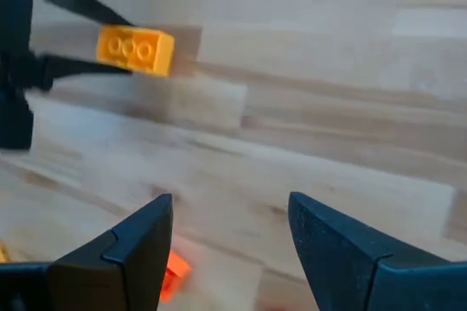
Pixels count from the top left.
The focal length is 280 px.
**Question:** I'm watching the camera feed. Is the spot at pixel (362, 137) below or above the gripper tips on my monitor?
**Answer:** Above.

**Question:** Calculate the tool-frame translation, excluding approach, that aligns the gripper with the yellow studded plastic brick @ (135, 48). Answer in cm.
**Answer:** Left by 6.6 centimeters / up by 5.8 centimeters.

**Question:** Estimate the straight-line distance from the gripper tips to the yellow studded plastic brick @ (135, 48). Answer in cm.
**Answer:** Approx. 16.6 centimeters.

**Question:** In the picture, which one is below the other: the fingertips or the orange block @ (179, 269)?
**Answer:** The orange block @ (179, 269).

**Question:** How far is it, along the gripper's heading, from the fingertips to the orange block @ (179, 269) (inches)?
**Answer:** Approx. 3.8 inches.

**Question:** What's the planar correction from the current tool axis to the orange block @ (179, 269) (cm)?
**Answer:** Left by 3.3 centimeters / down by 11.9 centimeters.

